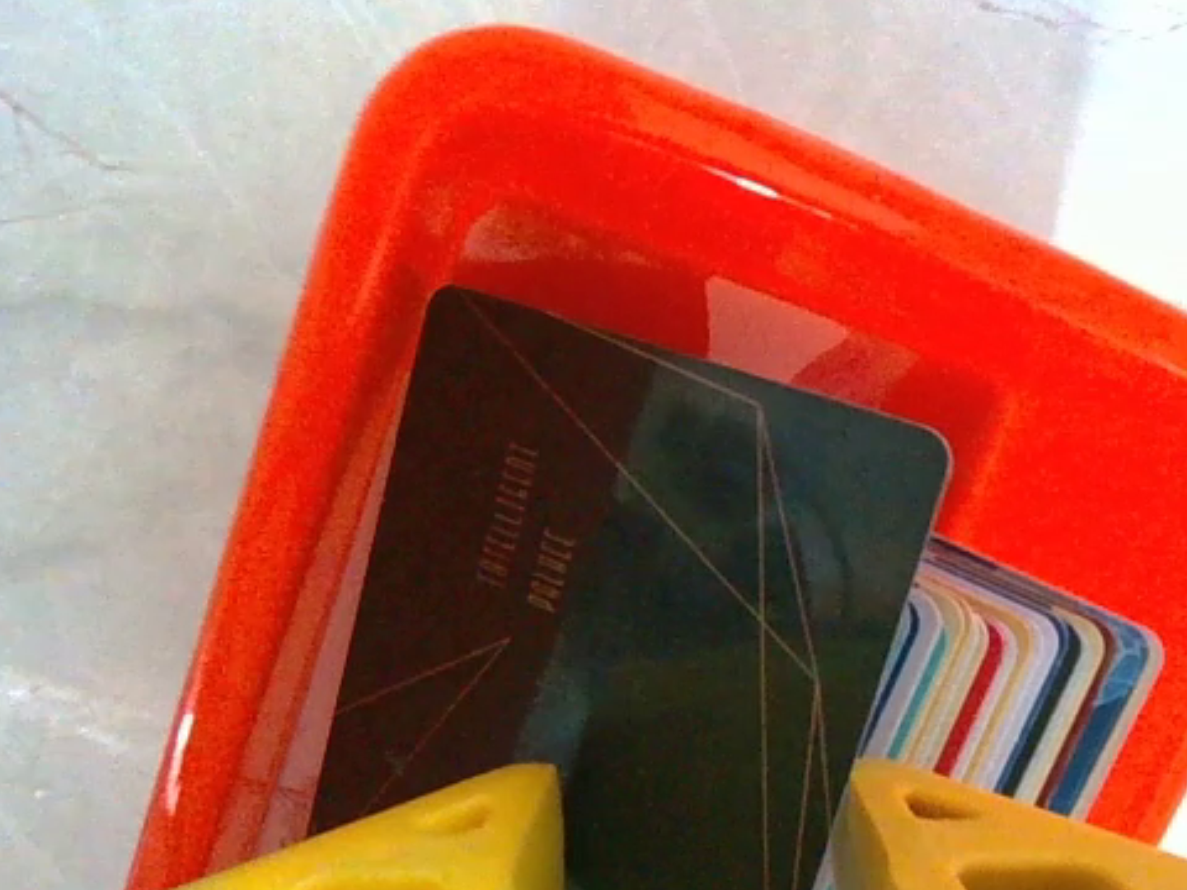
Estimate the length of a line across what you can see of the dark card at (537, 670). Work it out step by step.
True size ≈ 4.6 cm
Endpoints: (357, 616), (849, 765)
Apparent size = √((849 − 357)² + (765 − 616)²) = 514 px
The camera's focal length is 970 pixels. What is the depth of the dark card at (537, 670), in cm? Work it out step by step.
Depth = focal length × true size ÷ apparent size = 970 × 4.6 ÷ 514 = 8.7 cm
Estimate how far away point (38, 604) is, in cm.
10.7
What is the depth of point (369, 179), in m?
0.100
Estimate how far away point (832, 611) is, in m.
0.082
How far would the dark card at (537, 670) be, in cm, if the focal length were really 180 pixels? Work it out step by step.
Depth = focal length × true size ÷ apparent size = 180 × 4.6 ÷ 514 = 1.6 cm
